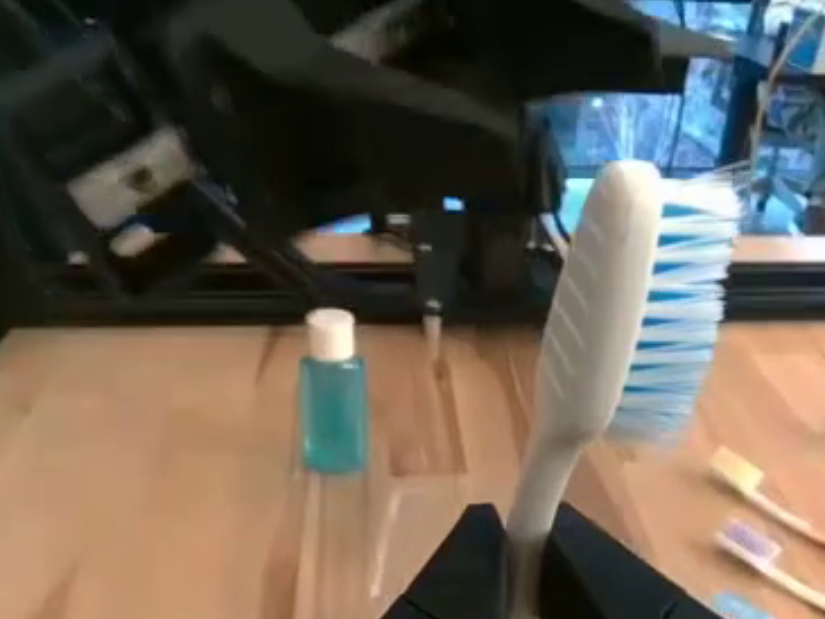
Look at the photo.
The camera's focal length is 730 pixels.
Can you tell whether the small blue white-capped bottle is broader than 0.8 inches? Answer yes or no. Yes
